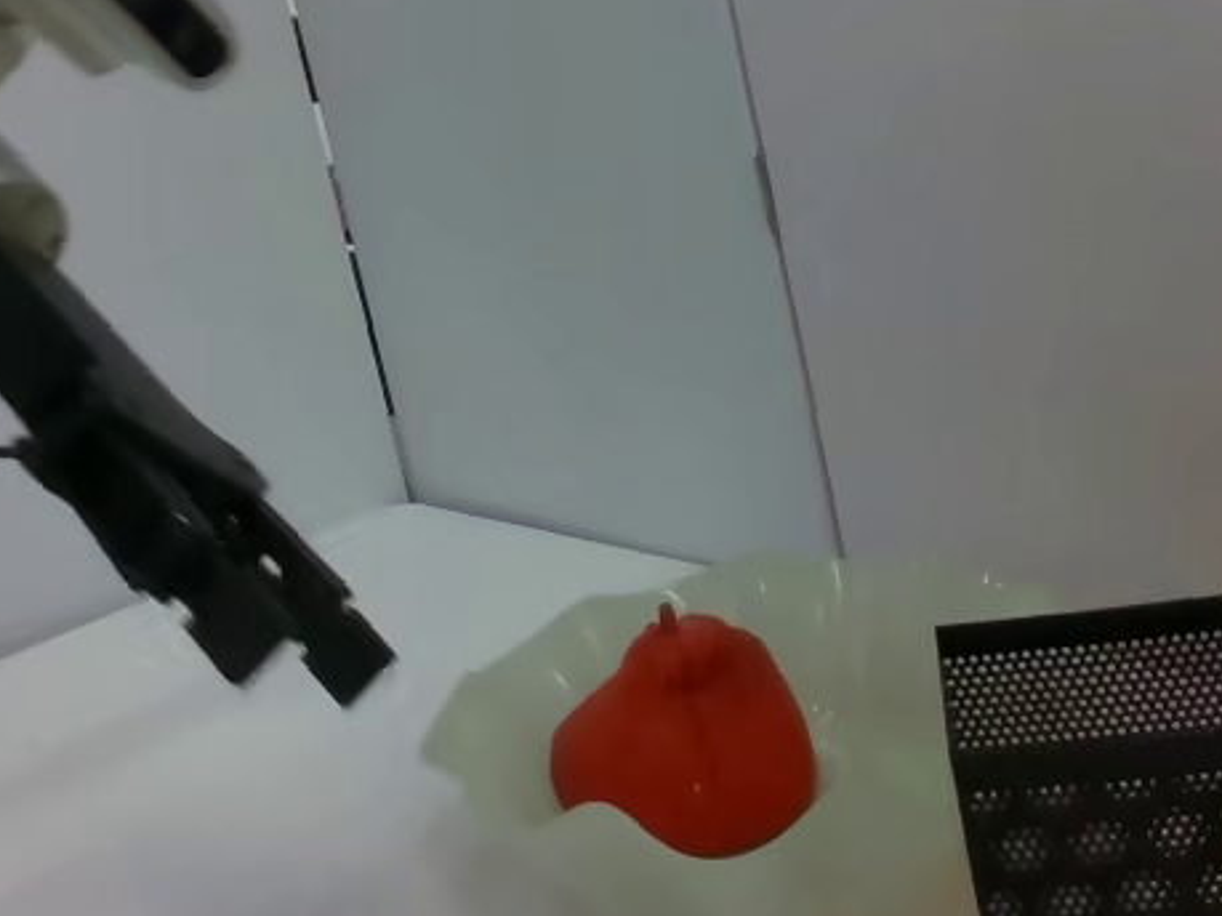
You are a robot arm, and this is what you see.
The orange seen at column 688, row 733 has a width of 7.9 cm.
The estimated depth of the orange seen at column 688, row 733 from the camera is 53.2 cm.
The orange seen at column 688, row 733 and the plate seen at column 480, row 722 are 7.7 cm apart.
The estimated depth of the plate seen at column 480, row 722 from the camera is 56.6 cm.
